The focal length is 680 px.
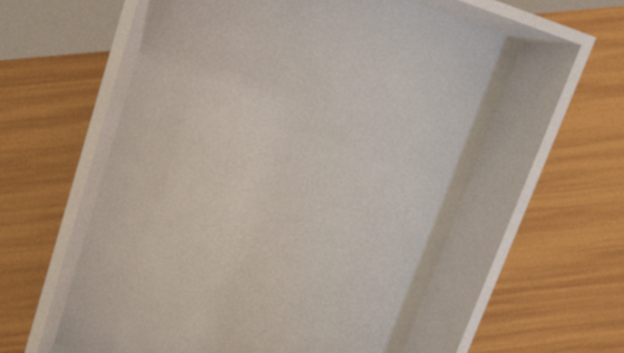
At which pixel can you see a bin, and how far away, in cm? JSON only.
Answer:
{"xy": [290, 188], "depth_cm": 31.1}

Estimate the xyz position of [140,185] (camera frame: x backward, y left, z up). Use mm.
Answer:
(-302, 77, -4)

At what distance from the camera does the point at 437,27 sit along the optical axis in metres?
0.30

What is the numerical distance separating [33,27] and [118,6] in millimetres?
37

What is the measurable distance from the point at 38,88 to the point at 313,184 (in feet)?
0.42

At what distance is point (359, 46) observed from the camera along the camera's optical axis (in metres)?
0.30

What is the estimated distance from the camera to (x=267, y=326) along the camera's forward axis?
325 mm

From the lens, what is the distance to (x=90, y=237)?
30.5cm

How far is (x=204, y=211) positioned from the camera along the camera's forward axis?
1.012 feet

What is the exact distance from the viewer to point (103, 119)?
9.62 inches

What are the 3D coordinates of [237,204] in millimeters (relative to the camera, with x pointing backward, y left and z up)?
(-310, 34, -13)

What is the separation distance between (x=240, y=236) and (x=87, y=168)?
8.8cm

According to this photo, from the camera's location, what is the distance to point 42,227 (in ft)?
1.00

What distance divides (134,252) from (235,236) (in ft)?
0.15

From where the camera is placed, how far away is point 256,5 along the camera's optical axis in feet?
0.96
